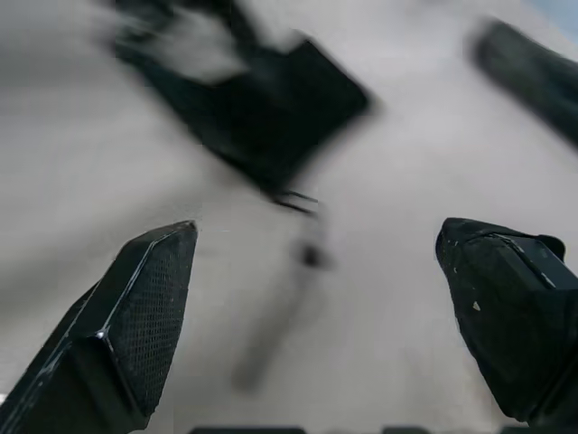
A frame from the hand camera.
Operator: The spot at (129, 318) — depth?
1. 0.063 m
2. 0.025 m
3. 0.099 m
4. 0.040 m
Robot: 1. 0.063 m
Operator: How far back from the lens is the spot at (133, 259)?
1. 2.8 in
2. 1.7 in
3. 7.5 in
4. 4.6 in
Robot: 1. 2.8 in
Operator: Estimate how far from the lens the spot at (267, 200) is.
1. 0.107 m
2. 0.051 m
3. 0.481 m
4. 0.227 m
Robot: 4. 0.227 m
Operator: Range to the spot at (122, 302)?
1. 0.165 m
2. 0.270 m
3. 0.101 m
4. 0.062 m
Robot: 4. 0.062 m
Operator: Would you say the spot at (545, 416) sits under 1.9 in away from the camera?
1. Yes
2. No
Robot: 2. No
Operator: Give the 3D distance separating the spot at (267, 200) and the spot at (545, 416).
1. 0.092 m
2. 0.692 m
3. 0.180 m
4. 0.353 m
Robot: 3. 0.180 m
